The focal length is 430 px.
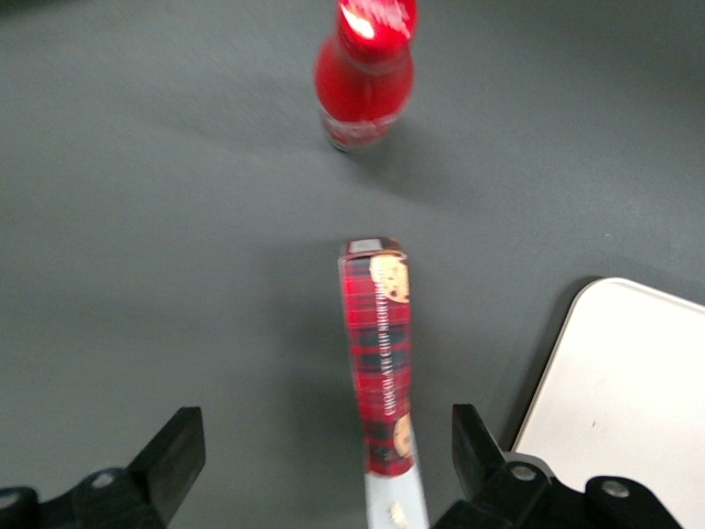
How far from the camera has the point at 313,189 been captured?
34.2 centimetres

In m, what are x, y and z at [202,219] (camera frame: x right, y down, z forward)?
(-0.122, -0.040, 0.340)

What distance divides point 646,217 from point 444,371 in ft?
0.723

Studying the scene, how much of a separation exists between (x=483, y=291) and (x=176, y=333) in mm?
261

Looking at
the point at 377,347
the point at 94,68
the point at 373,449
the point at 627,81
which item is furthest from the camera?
the point at 627,81

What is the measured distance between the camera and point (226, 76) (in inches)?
12.76

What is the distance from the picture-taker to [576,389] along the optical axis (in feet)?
1.267

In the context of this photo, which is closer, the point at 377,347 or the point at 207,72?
the point at 377,347

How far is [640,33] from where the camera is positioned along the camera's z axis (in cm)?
34.3

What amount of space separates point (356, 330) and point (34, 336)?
27.4 cm

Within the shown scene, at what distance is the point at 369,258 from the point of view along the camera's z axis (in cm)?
26.0

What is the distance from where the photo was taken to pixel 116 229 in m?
0.337

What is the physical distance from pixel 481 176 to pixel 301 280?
6.75 inches

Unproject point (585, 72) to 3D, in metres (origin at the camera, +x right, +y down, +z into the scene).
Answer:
(0.187, -0.161, 0.344)

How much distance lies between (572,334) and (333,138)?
266 millimetres

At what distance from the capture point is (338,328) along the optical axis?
363 millimetres

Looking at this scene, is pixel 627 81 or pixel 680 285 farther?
pixel 680 285

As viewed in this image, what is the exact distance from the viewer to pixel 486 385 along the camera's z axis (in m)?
0.383

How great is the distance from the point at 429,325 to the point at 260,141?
8.09 inches

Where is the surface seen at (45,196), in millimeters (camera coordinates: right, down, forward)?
(-240, -57, 329)

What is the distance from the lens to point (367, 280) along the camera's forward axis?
0.849 feet

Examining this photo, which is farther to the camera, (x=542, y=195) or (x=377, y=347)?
(x=542, y=195)

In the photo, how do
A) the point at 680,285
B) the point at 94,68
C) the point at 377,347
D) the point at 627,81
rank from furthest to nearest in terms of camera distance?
the point at 680,285, the point at 627,81, the point at 94,68, the point at 377,347
